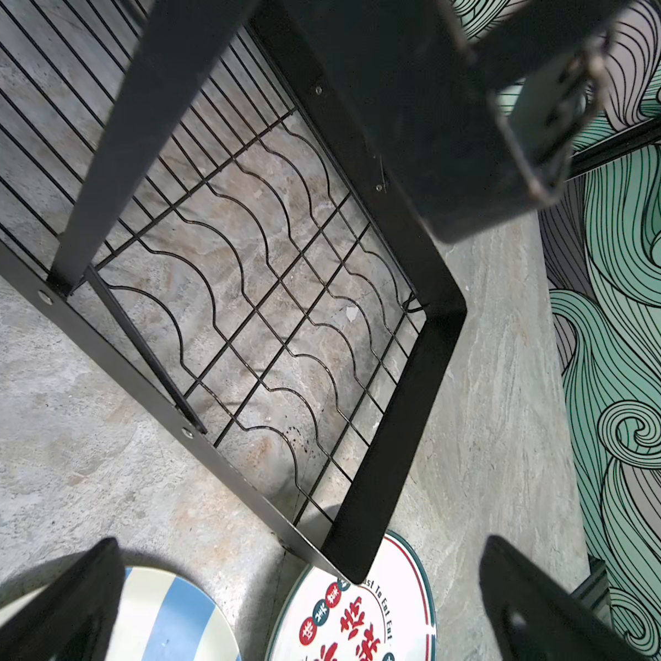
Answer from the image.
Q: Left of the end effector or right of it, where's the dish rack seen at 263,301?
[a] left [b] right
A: [a] left
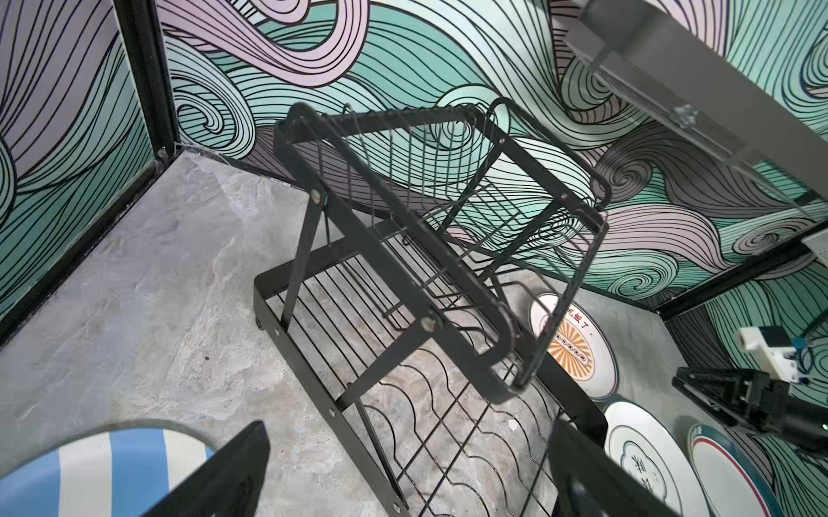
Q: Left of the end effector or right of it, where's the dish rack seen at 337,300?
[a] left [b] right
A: [a] left
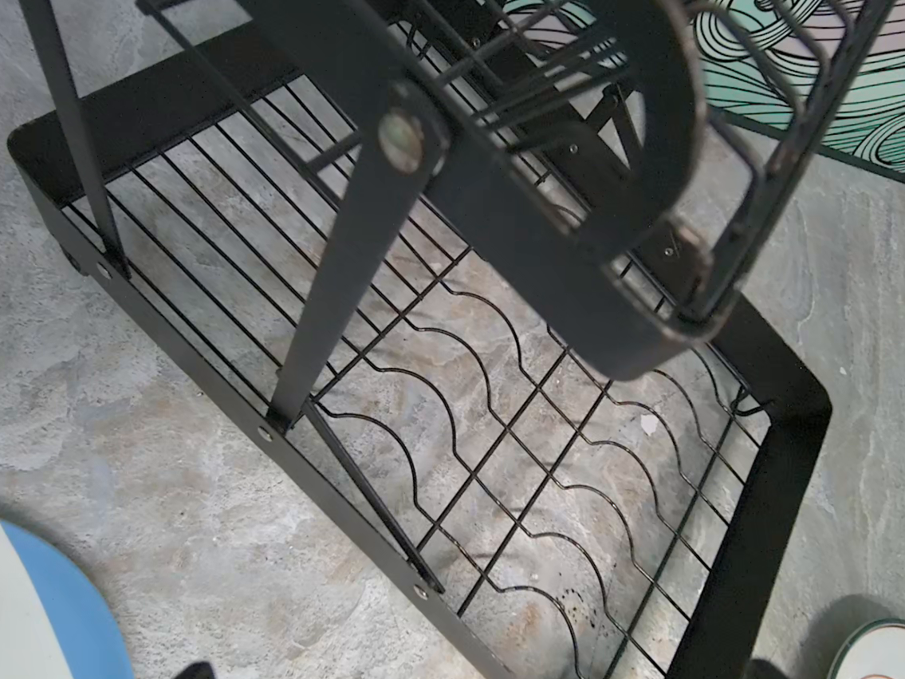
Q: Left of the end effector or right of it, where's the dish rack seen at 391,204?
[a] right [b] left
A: [b] left
